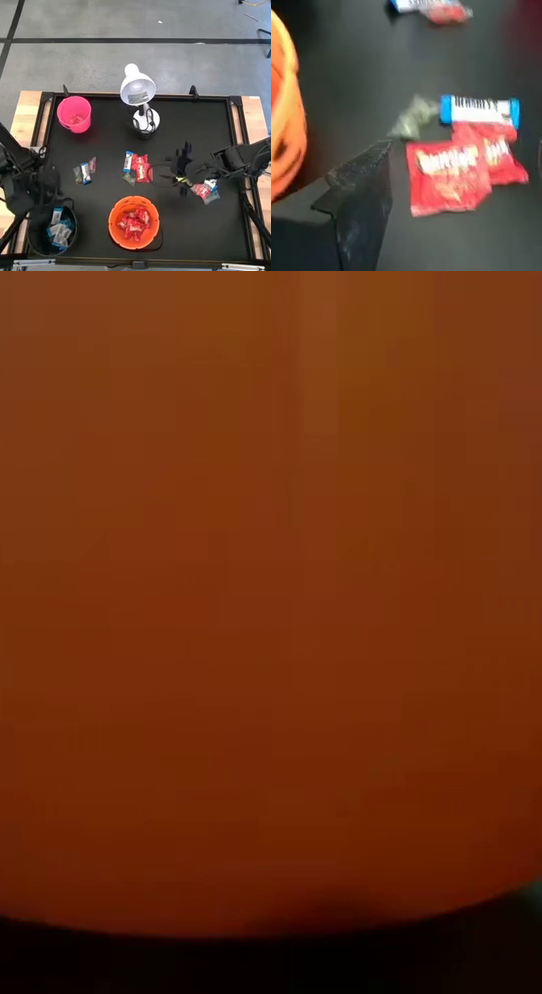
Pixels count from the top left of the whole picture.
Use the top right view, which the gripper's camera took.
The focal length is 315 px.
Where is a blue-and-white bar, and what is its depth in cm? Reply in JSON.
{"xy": [478, 110], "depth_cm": 35.8}
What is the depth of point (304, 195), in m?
0.07
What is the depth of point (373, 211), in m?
0.08
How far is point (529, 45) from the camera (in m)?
0.43
